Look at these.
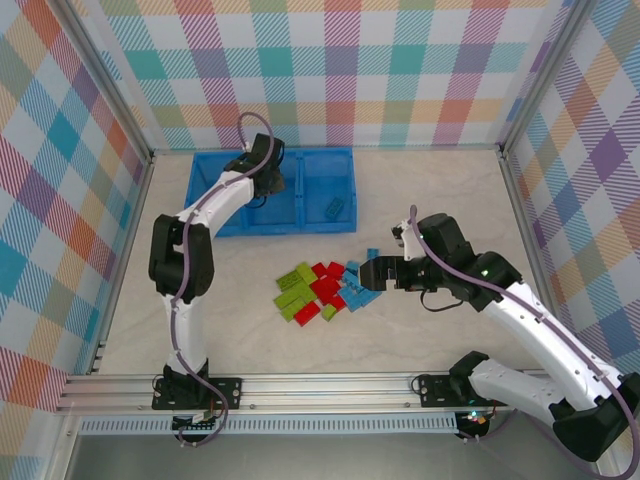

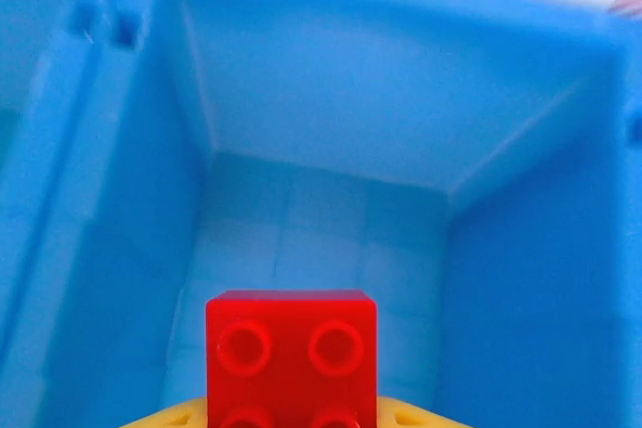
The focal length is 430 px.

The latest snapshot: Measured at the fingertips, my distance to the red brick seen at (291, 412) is 21 mm.
